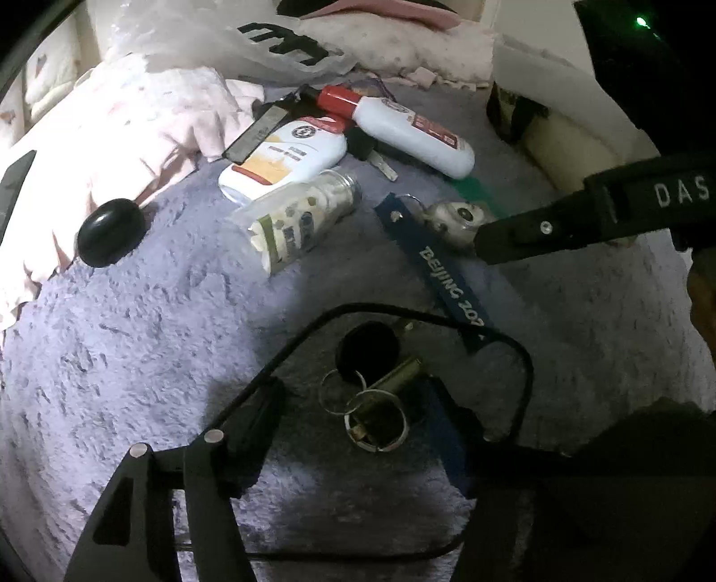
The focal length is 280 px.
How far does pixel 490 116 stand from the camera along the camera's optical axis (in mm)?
276

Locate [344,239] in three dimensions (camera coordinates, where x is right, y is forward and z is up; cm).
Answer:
(-0.6, 15.7, 4.2)

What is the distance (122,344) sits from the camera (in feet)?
0.374

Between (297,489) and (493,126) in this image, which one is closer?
(297,489)

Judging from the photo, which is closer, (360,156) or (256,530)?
(256,530)

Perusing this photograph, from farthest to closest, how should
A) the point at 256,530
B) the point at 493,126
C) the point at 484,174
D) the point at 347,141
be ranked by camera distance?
the point at 493,126 > the point at 484,174 > the point at 347,141 > the point at 256,530

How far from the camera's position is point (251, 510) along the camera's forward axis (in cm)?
9.0

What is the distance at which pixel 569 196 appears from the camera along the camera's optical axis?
6.6cm

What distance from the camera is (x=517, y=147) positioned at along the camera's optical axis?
0.259 metres

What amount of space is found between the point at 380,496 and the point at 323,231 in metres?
0.138

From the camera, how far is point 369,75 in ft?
1.029

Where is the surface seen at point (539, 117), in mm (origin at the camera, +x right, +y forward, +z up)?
(210, 202, 220)

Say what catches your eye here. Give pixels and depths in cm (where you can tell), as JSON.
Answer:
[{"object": "panda", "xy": [454, 220], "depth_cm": 14.2}, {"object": "black cable", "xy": [529, 374]}, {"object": "black oval pebble", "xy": [110, 233]}, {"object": "box", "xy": [577, 148]}]

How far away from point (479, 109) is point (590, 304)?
0.355 metres

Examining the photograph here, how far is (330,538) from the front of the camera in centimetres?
8.9

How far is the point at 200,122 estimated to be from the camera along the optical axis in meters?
0.158

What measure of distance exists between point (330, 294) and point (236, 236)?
5.5cm

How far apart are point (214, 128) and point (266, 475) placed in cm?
24.5
